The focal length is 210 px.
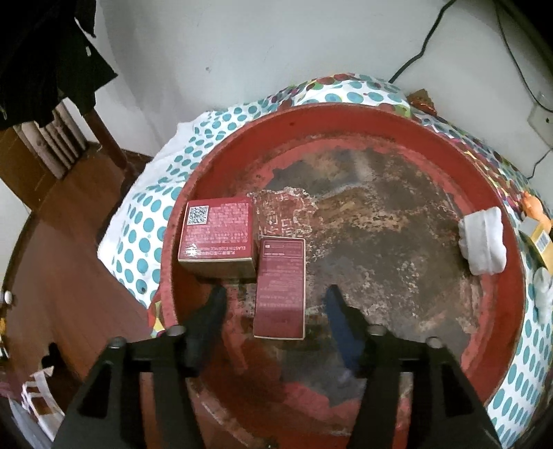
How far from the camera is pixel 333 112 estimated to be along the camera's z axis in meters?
0.203

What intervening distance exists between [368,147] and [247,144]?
13.6 cm

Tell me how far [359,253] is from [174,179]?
1.215 ft

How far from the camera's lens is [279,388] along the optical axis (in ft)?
0.371

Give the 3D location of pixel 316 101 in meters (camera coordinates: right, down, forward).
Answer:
(0.054, -0.176, 0.238)

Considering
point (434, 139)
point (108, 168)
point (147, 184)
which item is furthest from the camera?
point (108, 168)

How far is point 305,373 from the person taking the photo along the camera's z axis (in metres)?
0.118

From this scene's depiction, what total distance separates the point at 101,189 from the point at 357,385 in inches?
66.52

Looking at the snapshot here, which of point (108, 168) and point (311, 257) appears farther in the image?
point (108, 168)

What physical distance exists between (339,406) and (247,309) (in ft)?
0.315

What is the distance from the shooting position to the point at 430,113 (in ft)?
0.855

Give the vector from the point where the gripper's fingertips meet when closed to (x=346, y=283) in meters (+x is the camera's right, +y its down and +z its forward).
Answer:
(0.052, 0.001, 0.015)

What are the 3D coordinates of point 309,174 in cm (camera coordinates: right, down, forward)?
(3.2, -5.7, 19.6)

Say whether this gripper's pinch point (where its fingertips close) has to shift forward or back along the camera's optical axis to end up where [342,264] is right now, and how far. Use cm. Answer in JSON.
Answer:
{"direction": "forward", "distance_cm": 2.3}

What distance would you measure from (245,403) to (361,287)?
113 millimetres

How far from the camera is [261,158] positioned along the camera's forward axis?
20.6 centimetres

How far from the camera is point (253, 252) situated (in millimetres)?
116

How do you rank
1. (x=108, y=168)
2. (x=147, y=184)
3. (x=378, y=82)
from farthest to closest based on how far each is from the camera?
(x=108, y=168) → (x=147, y=184) → (x=378, y=82)

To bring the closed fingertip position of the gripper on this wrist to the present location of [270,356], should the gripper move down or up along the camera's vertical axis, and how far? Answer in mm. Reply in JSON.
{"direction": "down", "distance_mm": 46}

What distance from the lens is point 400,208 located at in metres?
0.174

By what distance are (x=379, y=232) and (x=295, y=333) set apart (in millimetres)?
110

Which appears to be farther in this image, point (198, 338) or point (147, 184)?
point (147, 184)

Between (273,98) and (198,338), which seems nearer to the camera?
(198,338)

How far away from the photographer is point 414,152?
208 millimetres

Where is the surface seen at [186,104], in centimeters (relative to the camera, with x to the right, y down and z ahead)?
(-29.4, -43.0, 56.4)

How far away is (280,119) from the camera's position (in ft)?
0.633

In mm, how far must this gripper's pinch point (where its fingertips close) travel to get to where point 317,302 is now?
33
